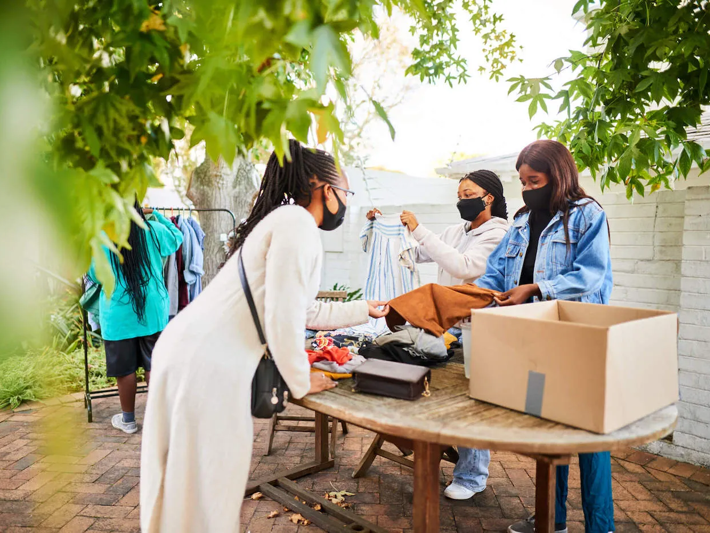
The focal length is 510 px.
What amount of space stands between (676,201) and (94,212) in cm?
401

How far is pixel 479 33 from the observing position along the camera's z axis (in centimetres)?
531

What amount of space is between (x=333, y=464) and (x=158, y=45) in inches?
117

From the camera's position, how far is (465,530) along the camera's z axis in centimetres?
271

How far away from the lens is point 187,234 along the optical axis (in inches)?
185

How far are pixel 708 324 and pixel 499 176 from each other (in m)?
3.59

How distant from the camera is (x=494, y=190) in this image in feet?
10.6

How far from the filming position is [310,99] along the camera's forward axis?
3.37 feet

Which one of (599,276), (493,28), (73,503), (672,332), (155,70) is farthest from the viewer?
(493,28)

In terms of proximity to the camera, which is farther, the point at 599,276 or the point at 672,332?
the point at 599,276

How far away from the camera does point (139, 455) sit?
3548 mm

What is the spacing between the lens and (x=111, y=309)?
3691 mm

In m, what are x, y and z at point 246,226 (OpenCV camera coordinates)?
(-0.44, -0.16, 2.09)

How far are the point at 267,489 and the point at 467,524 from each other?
1123 mm

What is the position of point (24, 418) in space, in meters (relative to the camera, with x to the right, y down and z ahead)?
(-2.76, 1.27, 4.22)

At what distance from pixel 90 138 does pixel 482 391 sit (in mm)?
1335

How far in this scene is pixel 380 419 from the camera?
1541mm

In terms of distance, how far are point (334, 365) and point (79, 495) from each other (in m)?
2.04

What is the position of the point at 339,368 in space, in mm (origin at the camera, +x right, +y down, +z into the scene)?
(-61, 398, 2013)

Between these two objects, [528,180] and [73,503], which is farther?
[73,503]

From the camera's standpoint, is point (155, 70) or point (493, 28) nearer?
point (155, 70)

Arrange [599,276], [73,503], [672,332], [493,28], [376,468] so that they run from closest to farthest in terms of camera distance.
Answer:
[672,332] < [599,276] < [73,503] < [376,468] < [493,28]

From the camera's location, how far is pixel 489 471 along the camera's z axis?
3.40 meters
